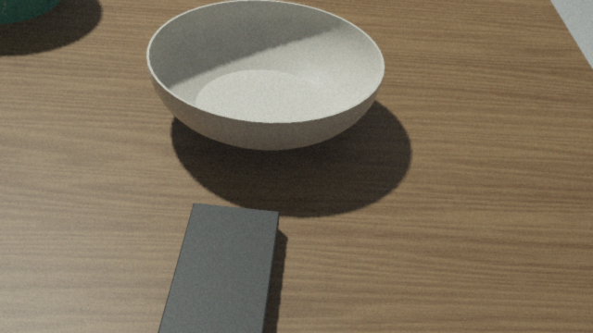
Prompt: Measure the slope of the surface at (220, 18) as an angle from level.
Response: 75°

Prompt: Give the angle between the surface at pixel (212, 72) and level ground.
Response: 32°

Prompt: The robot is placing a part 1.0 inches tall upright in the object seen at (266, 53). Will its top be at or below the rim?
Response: Yes

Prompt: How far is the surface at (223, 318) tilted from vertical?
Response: 90°

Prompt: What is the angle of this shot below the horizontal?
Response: 39°

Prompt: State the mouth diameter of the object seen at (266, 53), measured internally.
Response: 6.2 inches

